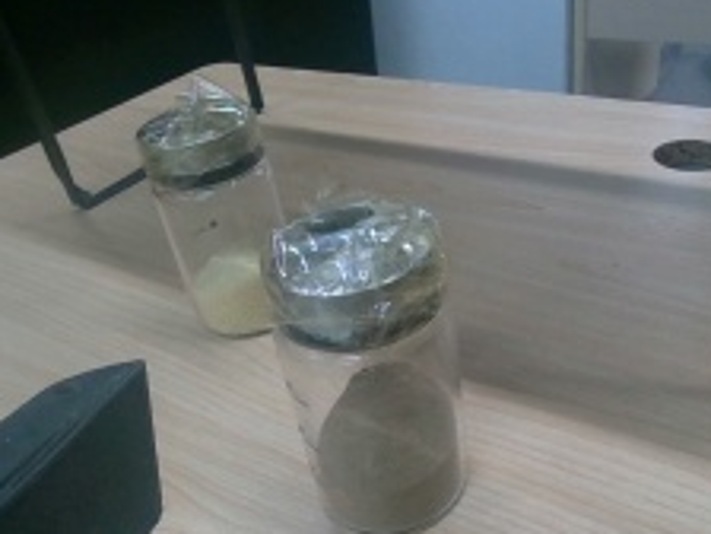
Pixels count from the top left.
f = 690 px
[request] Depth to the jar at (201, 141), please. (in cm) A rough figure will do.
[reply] 39 cm
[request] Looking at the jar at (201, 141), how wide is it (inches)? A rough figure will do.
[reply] 3 in
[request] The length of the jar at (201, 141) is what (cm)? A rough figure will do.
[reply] 16 cm
